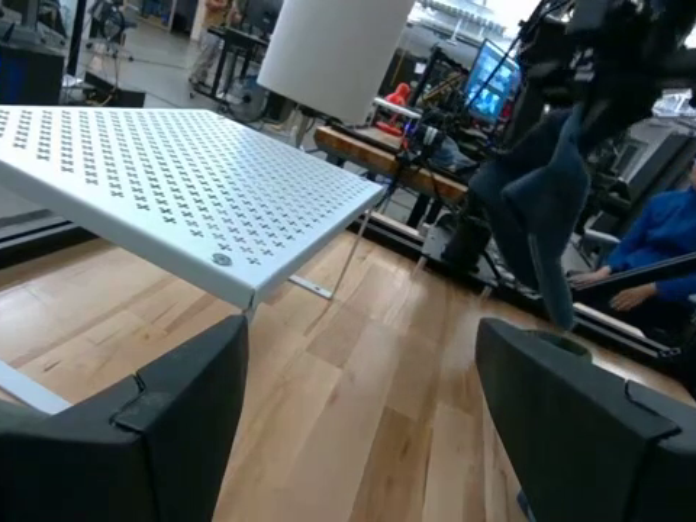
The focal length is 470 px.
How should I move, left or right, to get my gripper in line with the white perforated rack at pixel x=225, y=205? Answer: left
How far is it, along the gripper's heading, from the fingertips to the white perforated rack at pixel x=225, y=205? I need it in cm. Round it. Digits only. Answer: 18
